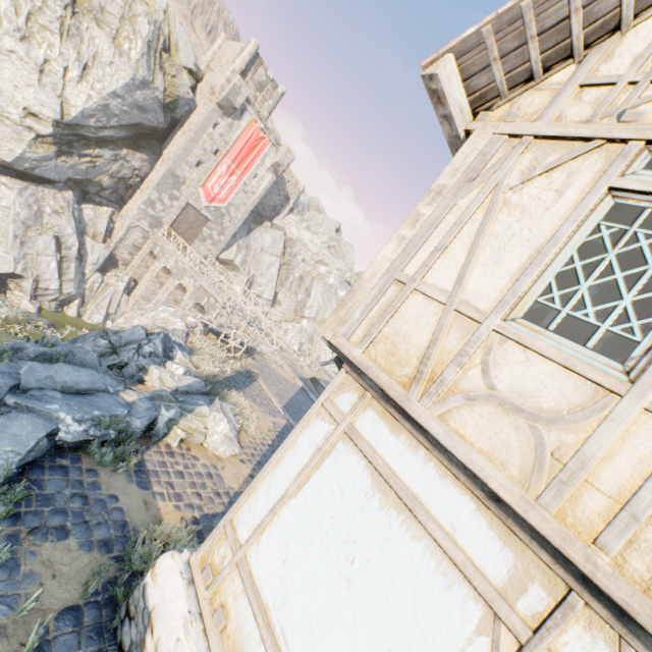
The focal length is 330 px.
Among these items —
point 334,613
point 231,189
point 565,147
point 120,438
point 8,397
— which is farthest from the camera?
point 231,189

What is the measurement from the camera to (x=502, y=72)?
141 inches

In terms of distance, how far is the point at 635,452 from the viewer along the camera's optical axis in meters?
1.91

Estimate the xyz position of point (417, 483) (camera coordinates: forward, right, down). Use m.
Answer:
(2.72, 0.76, 1.32)

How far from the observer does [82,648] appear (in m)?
3.34

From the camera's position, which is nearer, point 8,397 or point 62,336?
point 8,397

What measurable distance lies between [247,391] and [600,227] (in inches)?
447

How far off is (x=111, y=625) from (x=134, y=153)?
31.3 metres

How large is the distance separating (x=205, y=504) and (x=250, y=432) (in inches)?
130

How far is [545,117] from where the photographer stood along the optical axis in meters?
3.35

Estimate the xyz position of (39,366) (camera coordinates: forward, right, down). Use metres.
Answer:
(5.83, -5.13, 0.72)

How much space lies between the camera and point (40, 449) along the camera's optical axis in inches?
184

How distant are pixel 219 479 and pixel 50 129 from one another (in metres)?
25.6

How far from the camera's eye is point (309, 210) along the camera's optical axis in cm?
4556

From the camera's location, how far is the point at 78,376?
6344 millimetres

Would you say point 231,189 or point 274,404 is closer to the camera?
point 274,404

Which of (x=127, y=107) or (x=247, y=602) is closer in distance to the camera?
(x=247, y=602)

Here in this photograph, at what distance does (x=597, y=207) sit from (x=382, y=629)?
12.1 ft

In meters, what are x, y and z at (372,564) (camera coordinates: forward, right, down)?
(2.66, 0.38, 1.95)

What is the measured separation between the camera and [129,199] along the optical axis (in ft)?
93.2

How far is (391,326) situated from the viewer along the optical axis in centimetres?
330

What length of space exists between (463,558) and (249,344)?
12.9 metres

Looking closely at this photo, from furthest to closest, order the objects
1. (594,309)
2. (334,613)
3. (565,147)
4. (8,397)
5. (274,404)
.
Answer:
(274,404), (8,397), (565,147), (334,613), (594,309)
